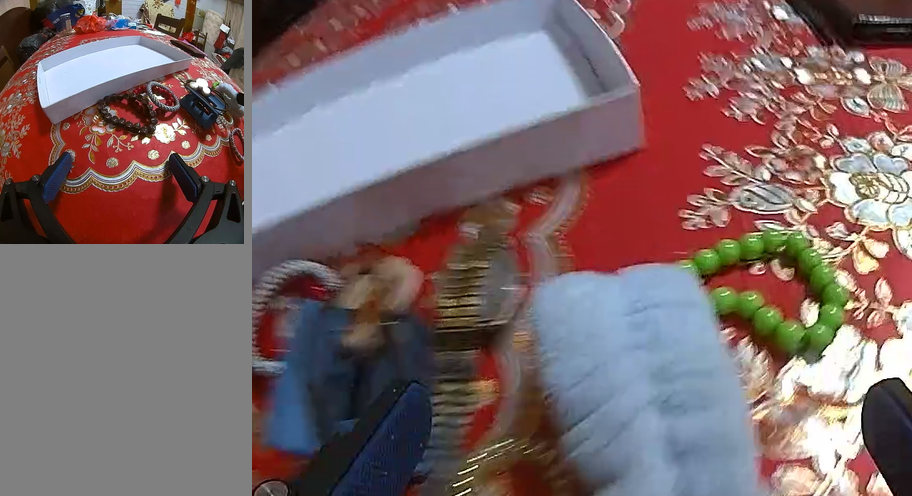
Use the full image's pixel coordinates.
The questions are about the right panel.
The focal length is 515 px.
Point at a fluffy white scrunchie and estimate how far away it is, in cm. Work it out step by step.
Location: (650, 394)
Endpoints: (558, 432), (739, 377)
Apparent size = sqrt((739 - 558)^2 + (432 - 377)^2) = 189 px
Real size ≈ 4.6 cm
Depth = focal length * real size / apparent size = 515 * 4.6 / 189 = 12.5 cm
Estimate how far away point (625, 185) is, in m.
0.236
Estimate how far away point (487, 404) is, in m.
0.164
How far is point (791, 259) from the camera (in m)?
0.191
